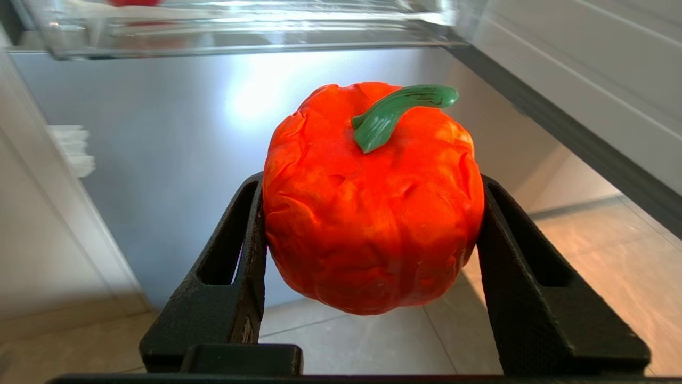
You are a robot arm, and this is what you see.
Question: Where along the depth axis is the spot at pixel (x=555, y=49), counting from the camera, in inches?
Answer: about 12.9 in

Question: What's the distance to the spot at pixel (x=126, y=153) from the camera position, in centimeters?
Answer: about 51.2 cm

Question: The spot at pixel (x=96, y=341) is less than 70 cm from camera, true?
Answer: no

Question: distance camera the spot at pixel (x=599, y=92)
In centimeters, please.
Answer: about 30.3 cm

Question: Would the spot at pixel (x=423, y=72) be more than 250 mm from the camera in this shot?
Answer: yes

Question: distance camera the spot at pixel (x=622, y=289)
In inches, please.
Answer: about 46.8 in

